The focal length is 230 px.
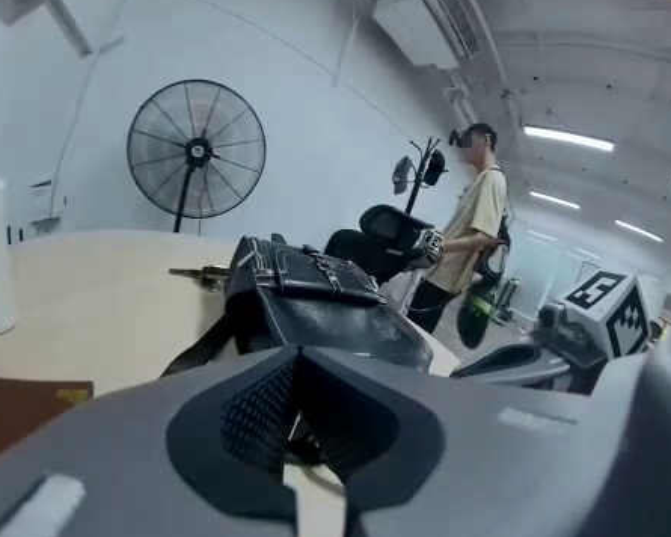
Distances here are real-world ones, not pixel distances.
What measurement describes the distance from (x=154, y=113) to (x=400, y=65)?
2.700 meters

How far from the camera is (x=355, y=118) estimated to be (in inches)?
76.54

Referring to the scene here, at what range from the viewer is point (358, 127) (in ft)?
6.603

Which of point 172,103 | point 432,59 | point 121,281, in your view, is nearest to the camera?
point 121,281

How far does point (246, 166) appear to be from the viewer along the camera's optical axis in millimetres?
1151

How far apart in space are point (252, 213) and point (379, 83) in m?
1.946

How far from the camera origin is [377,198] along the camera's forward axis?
2.605 m

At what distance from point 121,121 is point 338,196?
1.865 m

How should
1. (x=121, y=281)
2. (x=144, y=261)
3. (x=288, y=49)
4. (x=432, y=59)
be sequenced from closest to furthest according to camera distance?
(x=121, y=281), (x=144, y=261), (x=288, y=49), (x=432, y=59)

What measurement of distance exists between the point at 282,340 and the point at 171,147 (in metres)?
1.200

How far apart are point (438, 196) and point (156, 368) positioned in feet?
14.161

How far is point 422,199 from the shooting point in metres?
3.410

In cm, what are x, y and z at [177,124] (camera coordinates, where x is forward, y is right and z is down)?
(81.4, -76.7, -71.0)

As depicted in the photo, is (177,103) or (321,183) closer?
(177,103)

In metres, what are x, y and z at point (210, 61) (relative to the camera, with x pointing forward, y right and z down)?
(0.939, -0.743, -1.308)

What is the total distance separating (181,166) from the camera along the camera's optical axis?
0.940 meters

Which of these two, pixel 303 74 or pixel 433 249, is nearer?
pixel 433 249

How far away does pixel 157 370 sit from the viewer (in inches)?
8.02

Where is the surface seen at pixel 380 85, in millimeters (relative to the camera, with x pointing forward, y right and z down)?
(2000, 563, -1930)

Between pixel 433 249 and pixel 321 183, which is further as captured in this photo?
pixel 321 183

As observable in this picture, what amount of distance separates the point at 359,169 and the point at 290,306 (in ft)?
7.387

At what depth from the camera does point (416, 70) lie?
2.276 m

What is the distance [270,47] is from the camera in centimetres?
114.6
